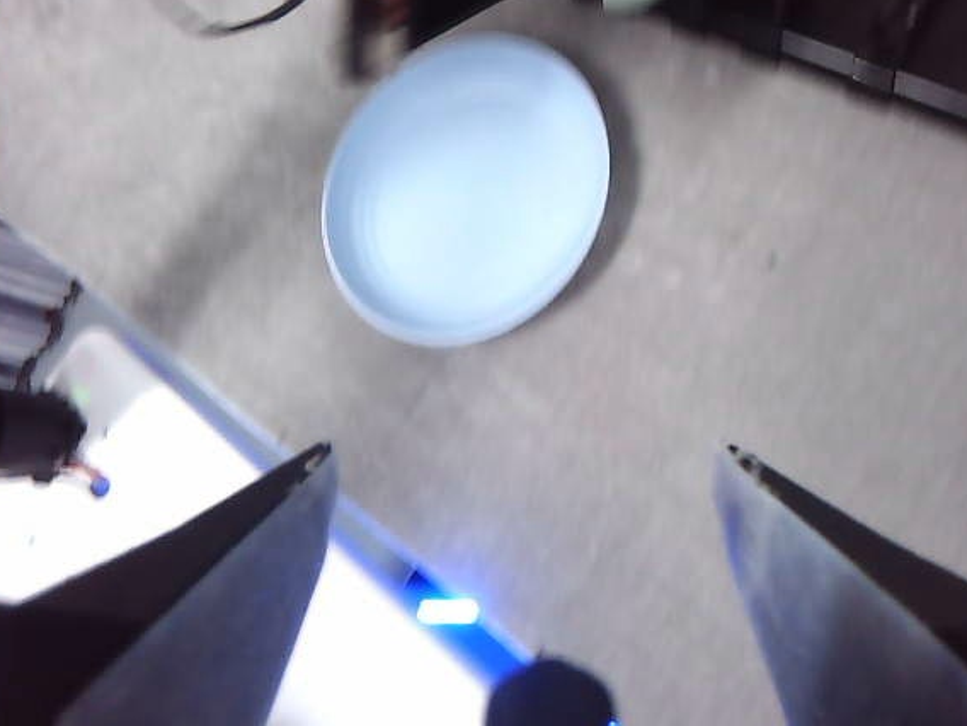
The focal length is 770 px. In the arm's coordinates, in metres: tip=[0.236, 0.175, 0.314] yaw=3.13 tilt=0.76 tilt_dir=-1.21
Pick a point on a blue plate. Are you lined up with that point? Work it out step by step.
Blue plate: at (467, 179)
Where the gripper would land if it went straight down: (718, 539)
Error right in the picture ≈ -0.149 m
Error up in the picture ≈ 0.229 m
Picture right, in the arm's axes = (cos(yaw), sin(yaw)) = (cos(3.13), sin(3.13)) = (-1.000, 0.012)
Picture up, in the arm's axes = (-sin(yaw), cos(yaw)) = (-0.012, -1.000)
Move = error right × picture right + error up × picture up = -0.149 × (-1.000, 0.012) + 0.229 × (-0.012, -1.000) = (0.146, -0.231) m
Goal = tip + move = (0.236, 0.175) + (0.146, -0.231) = (0.382, -0.056) m
Length of the move = √(0.146² + (-0.231)²) = 0.273 m
Lined up (within 0.02 m)? 0.273 ≥ 0.02, so no
